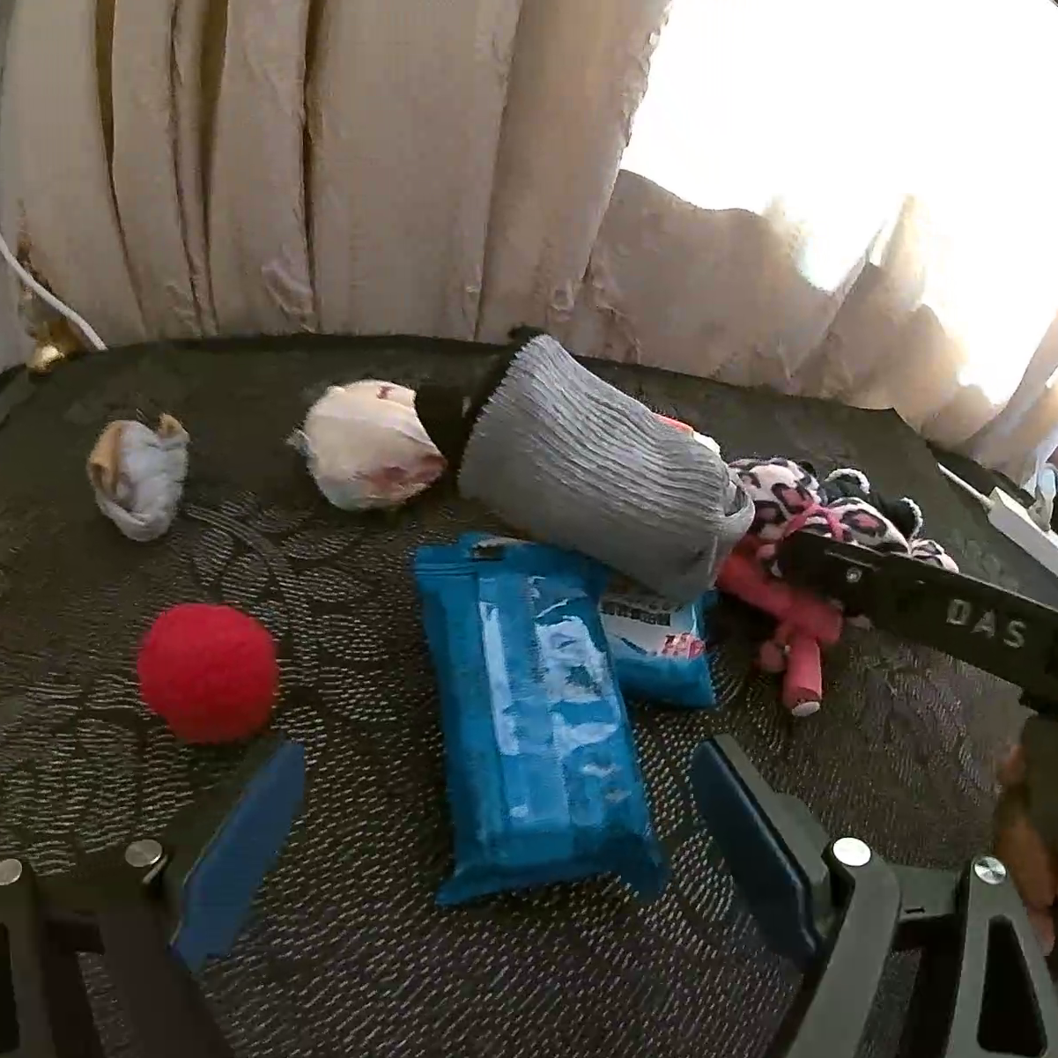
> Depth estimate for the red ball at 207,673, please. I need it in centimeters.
I'd estimate 12.0 cm.
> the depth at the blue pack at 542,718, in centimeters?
The depth is 12.9 cm.
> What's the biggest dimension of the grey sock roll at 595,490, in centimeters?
It's 8.5 cm long.
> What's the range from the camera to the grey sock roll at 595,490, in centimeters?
Depth: 13.9 cm.
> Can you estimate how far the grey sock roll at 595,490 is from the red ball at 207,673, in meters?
~0.110 m
